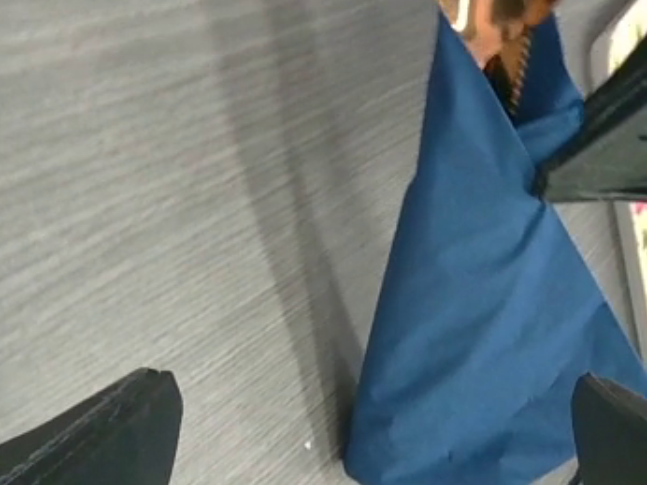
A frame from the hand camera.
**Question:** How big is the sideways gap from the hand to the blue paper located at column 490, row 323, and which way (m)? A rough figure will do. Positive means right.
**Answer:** +0.04

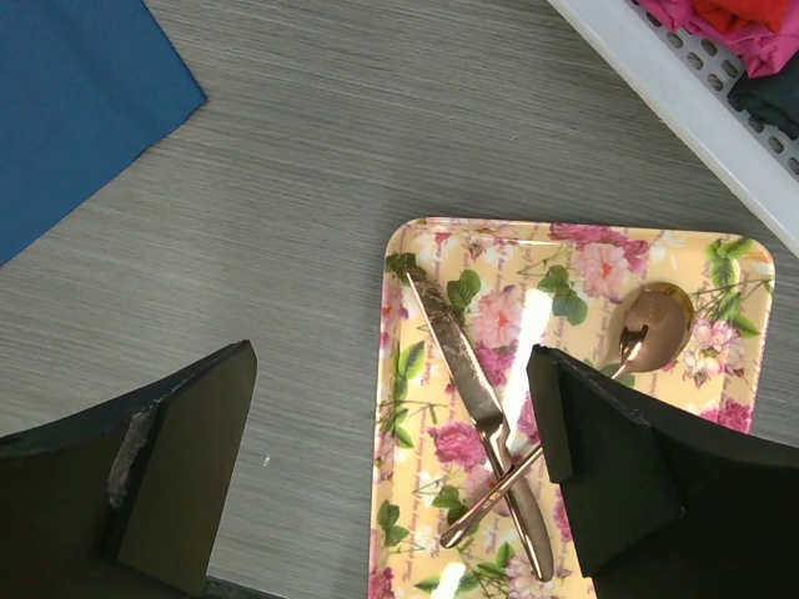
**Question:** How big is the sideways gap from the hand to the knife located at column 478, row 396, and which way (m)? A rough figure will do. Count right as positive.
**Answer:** +0.05

